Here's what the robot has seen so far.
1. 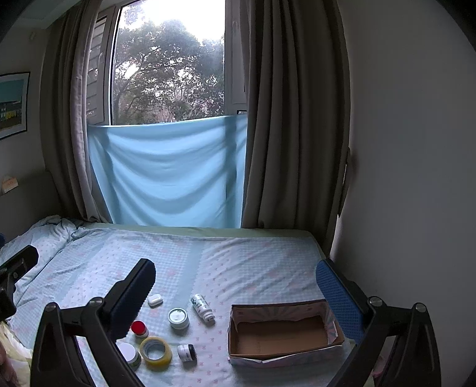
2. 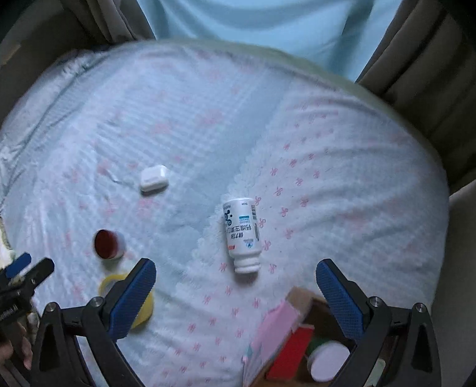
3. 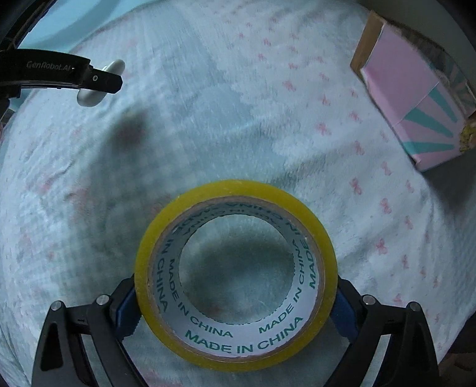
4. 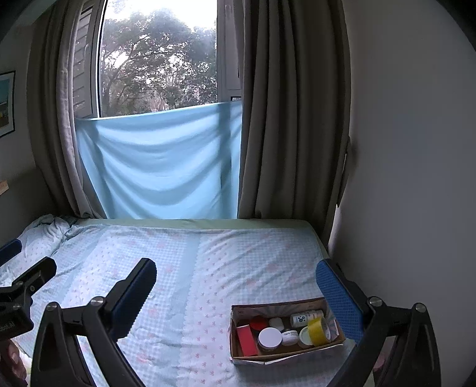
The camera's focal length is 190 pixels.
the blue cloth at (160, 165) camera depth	1.126m.
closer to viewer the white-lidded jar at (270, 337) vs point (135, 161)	The white-lidded jar at (270, 337).
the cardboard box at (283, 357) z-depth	0.331m.
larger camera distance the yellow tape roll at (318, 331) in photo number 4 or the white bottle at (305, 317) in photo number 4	The white bottle.
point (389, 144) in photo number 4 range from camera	0.530m.
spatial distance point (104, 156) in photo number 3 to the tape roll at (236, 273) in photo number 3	0.177m.
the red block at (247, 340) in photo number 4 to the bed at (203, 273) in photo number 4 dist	0.337m.
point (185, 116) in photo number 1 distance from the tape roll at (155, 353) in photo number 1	1.227m.
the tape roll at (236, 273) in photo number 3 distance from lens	0.133m.
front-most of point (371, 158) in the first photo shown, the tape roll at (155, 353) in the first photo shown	The tape roll at (155, 353) in the first photo shown.
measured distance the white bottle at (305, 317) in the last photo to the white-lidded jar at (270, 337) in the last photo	0.130m.
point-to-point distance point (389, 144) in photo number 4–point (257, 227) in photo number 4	0.734m.
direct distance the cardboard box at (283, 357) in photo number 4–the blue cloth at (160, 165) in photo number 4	1.161m.
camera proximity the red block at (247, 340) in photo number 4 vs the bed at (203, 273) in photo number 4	The red block.
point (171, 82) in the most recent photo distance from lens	0.965m.
